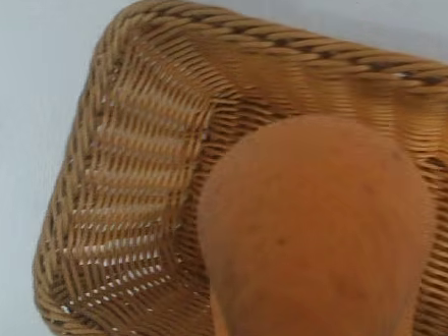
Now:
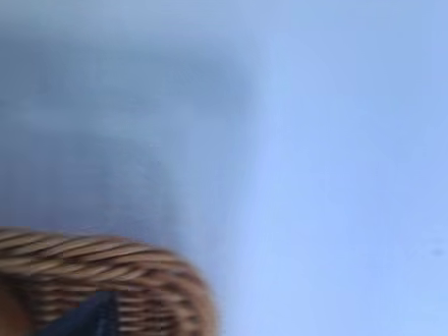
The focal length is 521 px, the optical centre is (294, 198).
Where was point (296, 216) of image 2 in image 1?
out of view
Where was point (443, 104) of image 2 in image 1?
out of view
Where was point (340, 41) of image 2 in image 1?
out of view
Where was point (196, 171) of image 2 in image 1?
out of view
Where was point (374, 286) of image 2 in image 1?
out of view
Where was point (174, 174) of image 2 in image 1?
out of view
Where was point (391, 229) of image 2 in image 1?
out of view
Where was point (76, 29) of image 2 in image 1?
out of view
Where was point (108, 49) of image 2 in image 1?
out of view
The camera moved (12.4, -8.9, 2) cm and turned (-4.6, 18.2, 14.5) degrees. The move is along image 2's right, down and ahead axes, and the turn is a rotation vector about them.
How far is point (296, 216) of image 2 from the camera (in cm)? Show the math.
Match in image 1: out of view, so can't triangulate
Depth ≈ 28.5 cm
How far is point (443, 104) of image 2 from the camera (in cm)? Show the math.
Match in image 1: out of view, so can't triangulate
Depth ≈ 28.9 cm
